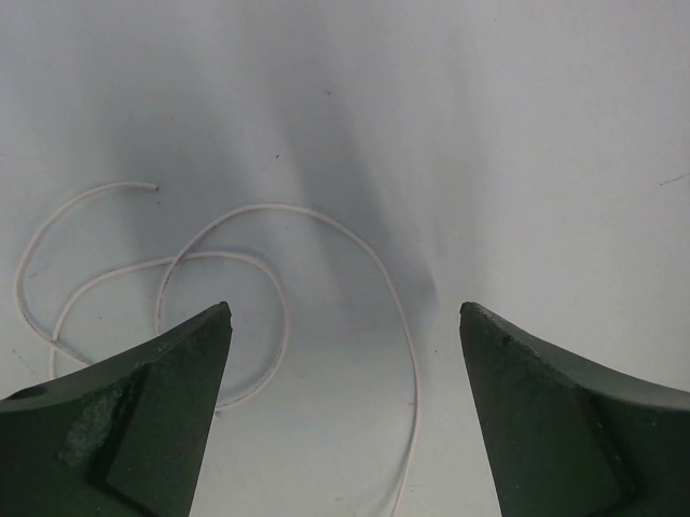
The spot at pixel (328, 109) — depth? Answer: approximately 155mm
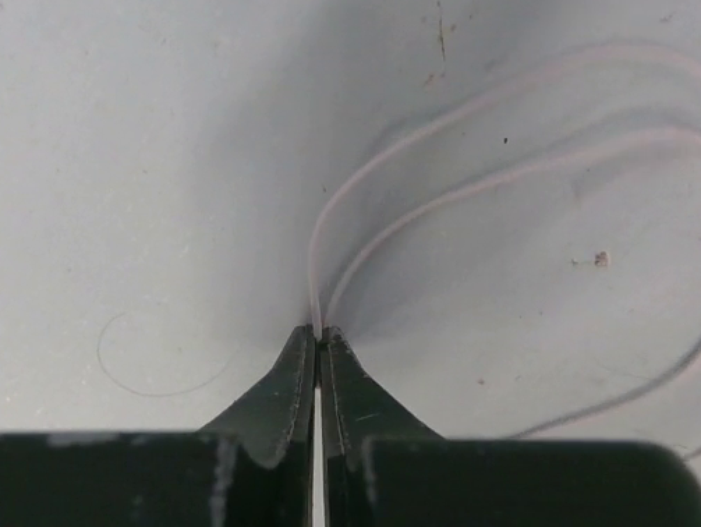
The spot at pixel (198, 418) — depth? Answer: approximately 162mm
